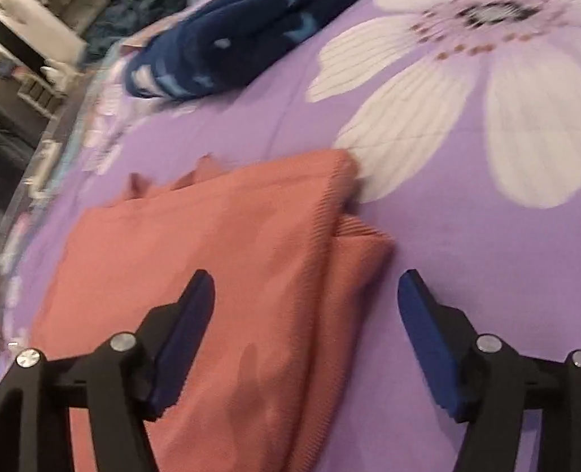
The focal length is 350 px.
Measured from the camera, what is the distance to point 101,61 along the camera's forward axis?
0.87m

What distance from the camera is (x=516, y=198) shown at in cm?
10.1

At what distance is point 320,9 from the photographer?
11.29 inches

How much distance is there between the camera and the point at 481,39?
13.6 centimetres

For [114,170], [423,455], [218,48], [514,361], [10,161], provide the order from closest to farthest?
[514,361]
[423,455]
[218,48]
[114,170]
[10,161]

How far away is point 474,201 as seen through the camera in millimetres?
112

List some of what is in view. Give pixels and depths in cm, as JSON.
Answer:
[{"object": "purple bedspread", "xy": [501, 222], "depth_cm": 10.3}, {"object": "salmon-pink garment", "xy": [239, 250], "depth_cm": 17.1}, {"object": "dark blue garment", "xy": [243, 47], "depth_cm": 25.8}]

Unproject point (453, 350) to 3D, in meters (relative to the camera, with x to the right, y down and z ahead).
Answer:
(0.039, 0.029, 0.075)

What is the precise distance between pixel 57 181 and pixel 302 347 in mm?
831

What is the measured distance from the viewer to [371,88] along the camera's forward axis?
0.555 ft

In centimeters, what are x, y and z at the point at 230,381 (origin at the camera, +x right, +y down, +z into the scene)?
(-2.5, 6.2, 13.6)

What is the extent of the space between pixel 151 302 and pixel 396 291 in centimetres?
15.6

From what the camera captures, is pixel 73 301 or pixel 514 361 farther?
pixel 73 301

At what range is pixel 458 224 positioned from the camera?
0.11m

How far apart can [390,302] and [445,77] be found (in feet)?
0.35

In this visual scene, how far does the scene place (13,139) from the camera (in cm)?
348.1

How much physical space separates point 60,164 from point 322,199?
2.854 ft
